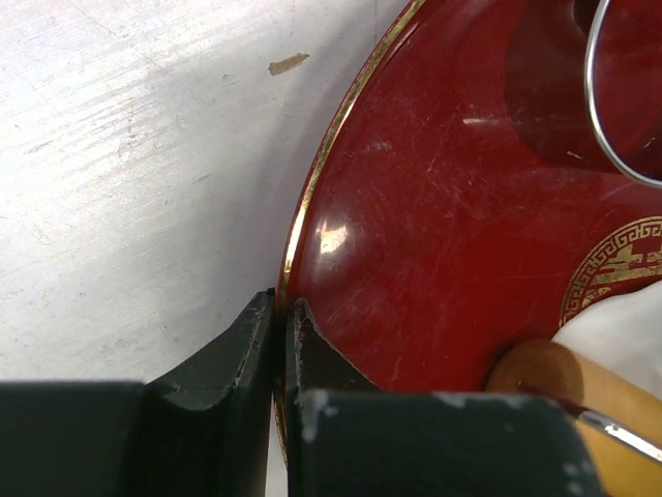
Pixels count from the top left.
[request] Is the gold emblem on the left or right of the gripper as seen in the photo?
[reply] right
[request] I need to line up with the wooden rolling pin. How far sideways in mm? Just the number. Positive means left.
[reply] -98
[request] how far do the fingers have to go forward to get to the gold emblem
Use mm. Just the number.
[reply] 34
